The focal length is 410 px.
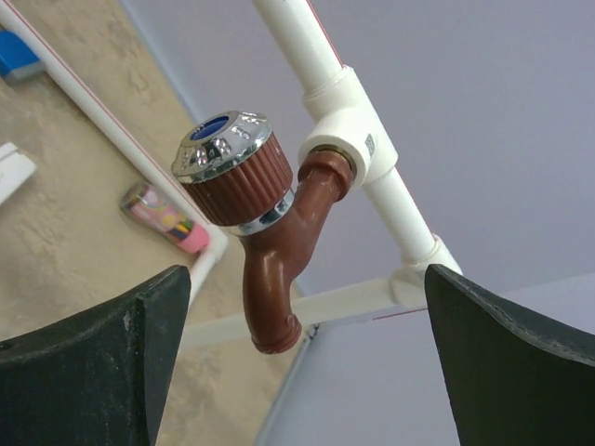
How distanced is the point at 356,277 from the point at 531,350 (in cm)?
70.9

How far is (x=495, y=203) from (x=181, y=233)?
46.9cm

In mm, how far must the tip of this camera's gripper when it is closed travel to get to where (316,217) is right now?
36

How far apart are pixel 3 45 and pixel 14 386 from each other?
0.527 m

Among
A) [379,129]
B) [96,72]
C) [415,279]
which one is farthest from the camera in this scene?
[96,72]

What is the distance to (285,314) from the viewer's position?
0.154 meters

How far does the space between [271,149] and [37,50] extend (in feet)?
1.591

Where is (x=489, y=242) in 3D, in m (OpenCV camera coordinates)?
(0.315, 0.033, 0.647)

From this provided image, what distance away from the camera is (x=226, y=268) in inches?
25.87

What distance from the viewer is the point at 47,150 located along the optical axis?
0.477 meters

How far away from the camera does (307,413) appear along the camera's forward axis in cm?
67.6

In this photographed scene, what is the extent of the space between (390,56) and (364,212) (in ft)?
0.838

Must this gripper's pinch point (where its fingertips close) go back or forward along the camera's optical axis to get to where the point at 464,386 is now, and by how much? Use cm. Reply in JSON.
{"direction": "back", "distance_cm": 4.0}

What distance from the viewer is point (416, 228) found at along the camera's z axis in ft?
0.860

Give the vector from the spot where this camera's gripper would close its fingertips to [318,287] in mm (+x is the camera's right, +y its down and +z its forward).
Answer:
(40, 114, 673)

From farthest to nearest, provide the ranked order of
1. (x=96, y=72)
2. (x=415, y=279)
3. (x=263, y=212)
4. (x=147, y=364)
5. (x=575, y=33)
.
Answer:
(x=96, y=72) → (x=575, y=33) → (x=415, y=279) → (x=263, y=212) → (x=147, y=364)

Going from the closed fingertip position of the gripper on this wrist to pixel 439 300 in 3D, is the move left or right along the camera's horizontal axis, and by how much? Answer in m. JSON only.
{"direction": "right", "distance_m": 0.043}

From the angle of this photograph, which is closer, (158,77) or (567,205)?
(567,205)

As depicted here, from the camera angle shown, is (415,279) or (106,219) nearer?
(415,279)

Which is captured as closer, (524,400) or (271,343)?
(524,400)

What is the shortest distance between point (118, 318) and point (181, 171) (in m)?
0.055

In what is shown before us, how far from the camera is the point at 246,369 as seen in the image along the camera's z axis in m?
0.629

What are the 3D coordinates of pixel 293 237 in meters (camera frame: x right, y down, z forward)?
(-0.001, 0.006, 0.157)

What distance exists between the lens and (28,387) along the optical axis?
0.214ft

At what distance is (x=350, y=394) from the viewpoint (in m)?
0.662

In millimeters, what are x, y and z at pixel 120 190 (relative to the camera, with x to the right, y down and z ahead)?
(-233, -43, 540)

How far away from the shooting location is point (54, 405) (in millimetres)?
72
